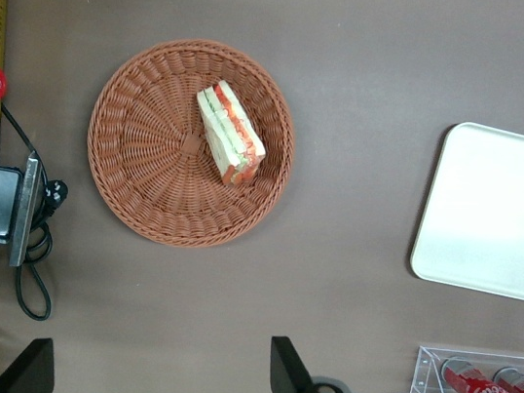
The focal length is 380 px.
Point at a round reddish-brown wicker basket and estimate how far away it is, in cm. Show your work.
Pixel: (149, 161)
Opposite edges: (87, 143), (293, 143)
Span in the image = 293 − 87 = 206 px
Physical span ≈ 29.1 cm
Distance from the camera = focal length × physical span / span in the image = 380 × 29.1 / 206 = 53.7 cm
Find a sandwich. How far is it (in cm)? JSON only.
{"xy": [230, 133], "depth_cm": 48.8}
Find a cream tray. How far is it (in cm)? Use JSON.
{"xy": [477, 215], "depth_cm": 62.1}
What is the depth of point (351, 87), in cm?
58.8
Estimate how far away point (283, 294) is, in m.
0.622
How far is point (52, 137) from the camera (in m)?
0.573
